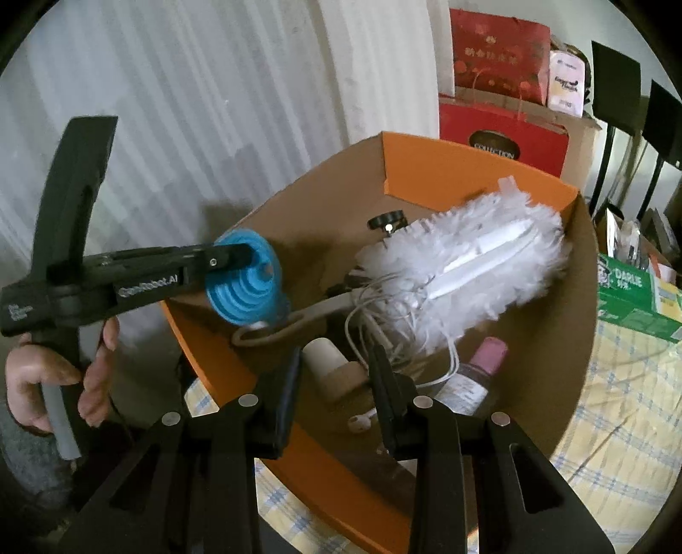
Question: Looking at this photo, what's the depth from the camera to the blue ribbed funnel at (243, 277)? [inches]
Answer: Roughly 7.1 inches

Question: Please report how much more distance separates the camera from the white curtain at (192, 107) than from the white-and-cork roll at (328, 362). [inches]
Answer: Roughly 4.8 inches

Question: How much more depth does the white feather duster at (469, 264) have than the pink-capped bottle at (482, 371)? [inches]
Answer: Roughly 1.1 inches

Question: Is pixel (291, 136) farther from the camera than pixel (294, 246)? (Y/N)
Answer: Y

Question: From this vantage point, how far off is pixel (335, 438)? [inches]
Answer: Roughly 6.6 inches

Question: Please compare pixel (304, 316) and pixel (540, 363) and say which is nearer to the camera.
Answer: Pixel (540, 363)

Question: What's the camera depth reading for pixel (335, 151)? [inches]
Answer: Roughly 13.9 inches

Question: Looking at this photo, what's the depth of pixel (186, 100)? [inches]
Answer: Roughly 8.9 inches

